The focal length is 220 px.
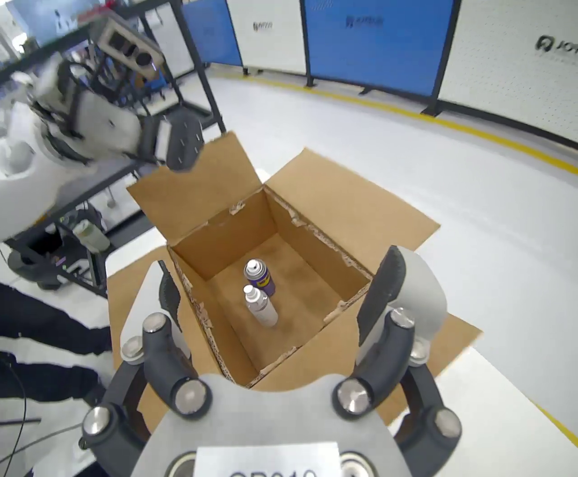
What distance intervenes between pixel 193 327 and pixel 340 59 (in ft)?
9.00

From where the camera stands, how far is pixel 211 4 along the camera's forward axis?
95.41 inches

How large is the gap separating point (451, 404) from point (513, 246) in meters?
1.14

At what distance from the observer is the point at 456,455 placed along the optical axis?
0.891 feet

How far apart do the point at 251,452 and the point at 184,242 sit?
43.3 cm

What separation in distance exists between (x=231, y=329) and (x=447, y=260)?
3.544 ft

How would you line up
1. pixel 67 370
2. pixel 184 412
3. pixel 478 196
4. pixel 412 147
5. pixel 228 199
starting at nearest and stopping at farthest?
pixel 184 412 → pixel 228 199 → pixel 67 370 → pixel 478 196 → pixel 412 147

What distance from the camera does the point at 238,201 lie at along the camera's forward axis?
0.46 metres

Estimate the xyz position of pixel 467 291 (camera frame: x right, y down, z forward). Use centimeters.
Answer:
(81.9, 23.7, 92.2)

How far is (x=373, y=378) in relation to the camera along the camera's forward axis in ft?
0.20

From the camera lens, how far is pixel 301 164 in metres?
0.44

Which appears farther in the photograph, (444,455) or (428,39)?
(428,39)

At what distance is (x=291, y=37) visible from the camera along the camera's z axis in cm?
223.6

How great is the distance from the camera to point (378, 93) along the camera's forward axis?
2145 millimetres

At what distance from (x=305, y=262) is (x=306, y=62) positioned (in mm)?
2745

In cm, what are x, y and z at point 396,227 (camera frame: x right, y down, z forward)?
(16.4, -1.4, 30.9)

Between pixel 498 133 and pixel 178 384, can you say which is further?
pixel 498 133

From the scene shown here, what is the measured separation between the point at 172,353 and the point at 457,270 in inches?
49.65

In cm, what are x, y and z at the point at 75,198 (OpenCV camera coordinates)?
(-59.0, -11.5, 59.6)

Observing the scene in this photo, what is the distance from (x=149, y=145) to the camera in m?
0.22

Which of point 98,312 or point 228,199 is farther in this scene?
point 98,312

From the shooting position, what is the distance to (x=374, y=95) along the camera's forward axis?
213.6cm

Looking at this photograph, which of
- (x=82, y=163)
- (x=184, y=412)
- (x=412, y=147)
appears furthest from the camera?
(x=412, y=147)
